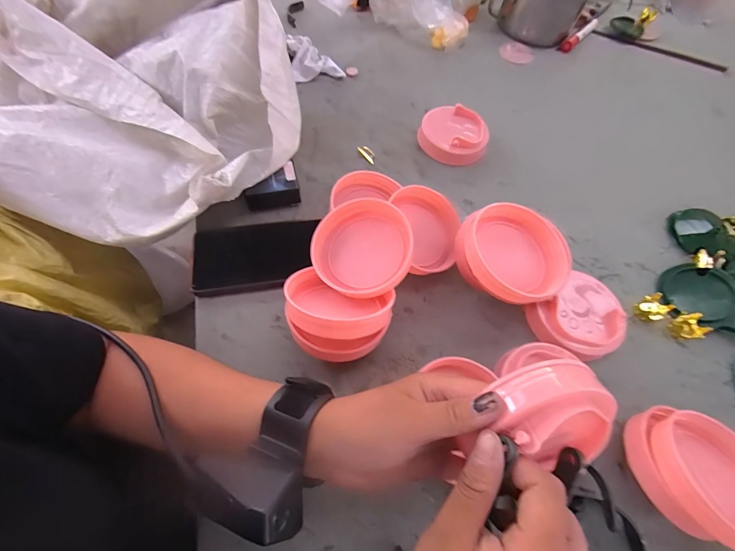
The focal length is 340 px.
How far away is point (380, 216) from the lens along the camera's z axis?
1.102 feet

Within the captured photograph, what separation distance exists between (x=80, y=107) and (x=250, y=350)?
387 mm

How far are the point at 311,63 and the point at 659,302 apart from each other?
0.561 meters

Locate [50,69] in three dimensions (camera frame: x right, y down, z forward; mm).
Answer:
(-407, -264, 432)

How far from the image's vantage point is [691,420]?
287 mm

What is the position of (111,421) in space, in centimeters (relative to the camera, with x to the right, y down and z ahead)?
(-19.4, 11.1, 25.5)

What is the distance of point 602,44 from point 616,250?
464 mm

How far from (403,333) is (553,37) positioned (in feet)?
2.019

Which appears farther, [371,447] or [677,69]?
[677,69]

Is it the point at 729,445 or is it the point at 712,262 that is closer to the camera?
the point at 729,445

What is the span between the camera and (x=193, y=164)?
403 millimetres

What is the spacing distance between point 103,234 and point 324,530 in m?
0.381

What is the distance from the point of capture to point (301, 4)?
606 millimetres

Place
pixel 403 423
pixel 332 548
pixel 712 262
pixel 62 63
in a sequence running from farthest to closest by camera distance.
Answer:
pixel 62 63 > pixel 712 262 > pixel 332 548 > pixel 403 423

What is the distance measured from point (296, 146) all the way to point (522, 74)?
44.0 centimetres

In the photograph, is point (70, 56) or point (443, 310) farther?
point (70, 56)

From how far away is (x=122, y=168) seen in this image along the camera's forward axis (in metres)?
0.389

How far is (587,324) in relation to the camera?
336mm

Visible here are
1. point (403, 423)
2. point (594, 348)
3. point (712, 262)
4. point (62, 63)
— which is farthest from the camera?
point (62, 63)

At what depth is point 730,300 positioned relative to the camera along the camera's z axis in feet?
1.204

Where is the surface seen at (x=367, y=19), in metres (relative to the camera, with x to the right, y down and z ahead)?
(0.000, -0.462, 0.606)

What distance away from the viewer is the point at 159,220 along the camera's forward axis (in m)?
0.379

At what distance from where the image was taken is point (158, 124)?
1.295ft
